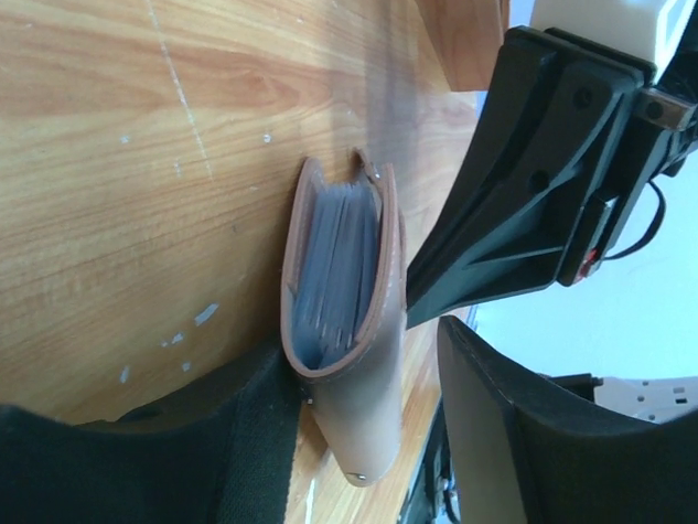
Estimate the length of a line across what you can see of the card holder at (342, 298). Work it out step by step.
Actual size ≈ 10.1 cm
Opposite edges: (339, 464), (346, 183)
Size in the image = √((346 − 339)² + (464 − 183)²) = 281 px
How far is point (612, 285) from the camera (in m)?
0.702
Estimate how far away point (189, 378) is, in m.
0.110
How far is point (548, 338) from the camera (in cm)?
75.8
